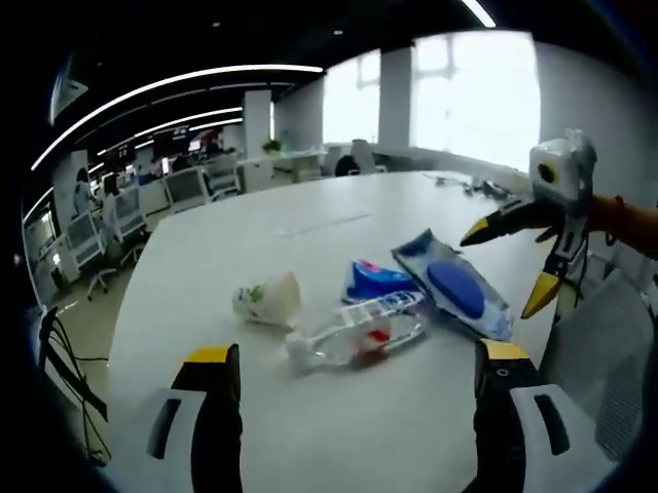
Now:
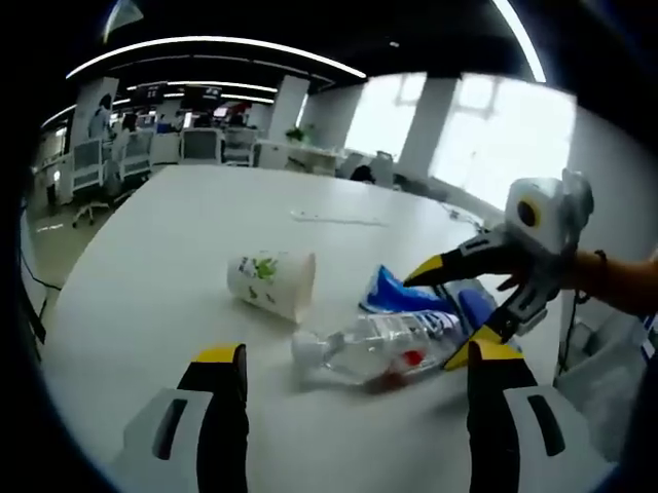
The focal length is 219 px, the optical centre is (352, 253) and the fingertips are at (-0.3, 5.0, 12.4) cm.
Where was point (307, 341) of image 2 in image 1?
[293, 340]
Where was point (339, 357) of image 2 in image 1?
[326, 346]
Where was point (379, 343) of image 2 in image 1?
[346, 331]
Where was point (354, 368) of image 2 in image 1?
[337, 352]
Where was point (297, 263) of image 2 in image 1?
[278, 283]
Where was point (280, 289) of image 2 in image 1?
[270, 306]
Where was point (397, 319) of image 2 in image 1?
[360, 308]
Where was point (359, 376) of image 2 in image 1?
[343, 358]
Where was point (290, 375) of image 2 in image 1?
[288, 367]
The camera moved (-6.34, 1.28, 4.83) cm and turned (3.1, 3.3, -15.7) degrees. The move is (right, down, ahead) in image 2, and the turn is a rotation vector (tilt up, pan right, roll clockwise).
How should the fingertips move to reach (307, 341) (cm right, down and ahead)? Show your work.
In image 1: (293, 340)
Lens distortion: too large to triangulate
Depth ≈ 16.0 cm
Right of the camera ≈ -3.5 cm
Down from the camera ≈ 6.9 cm
Offset = (right, down, depth) - fingertips = (-3.5, 6.9, 16.0) - (-0.3, 5.0, 12.4) = (-3.2, 1.9, 3.6) cm
If I closed now, would that point be between the fingertips? no
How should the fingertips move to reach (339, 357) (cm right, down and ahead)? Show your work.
In image 1: (326, 346)
Lens distortion: too large to triangulate
Depth ≈ 16.3 cm
Right of the camera ≈ -1.0 cm
Down from the camera ≈ 8.5 cm
Offset = (right, down, depth) - fingertips = (-1.0, 8.5, 16.3) - (-0.3, 5.0, 12.4) = (-0.7, 3.5, 3.9) cm
If I closed now, would that point be between the fingertips? no
